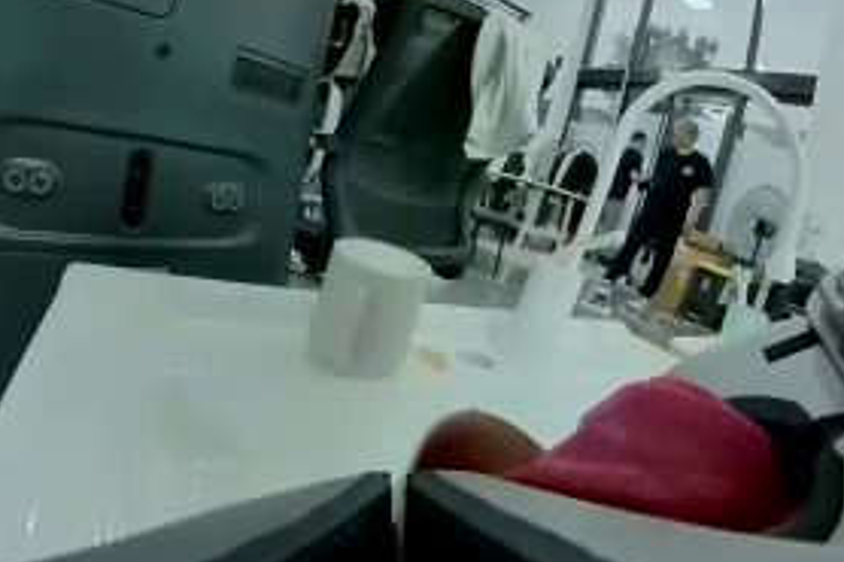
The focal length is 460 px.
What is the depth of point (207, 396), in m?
0.27
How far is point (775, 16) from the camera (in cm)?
376.3
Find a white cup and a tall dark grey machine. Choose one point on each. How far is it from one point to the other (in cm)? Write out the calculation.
White cup: pixel (371, 305), depth ≈ 33.5 cm
Tall dark grey machine: pixel (125, 116), depth ≈ 44.9 cm
Gap across the image ≈ 33.0 cm
Depth gap = 44.9 − 33.5 = 11.4 cm
Total distance = √(gap across the image² + depth gap²) = √(33.0² + 11.4²) = 34.9 cm
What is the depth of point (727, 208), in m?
4.04
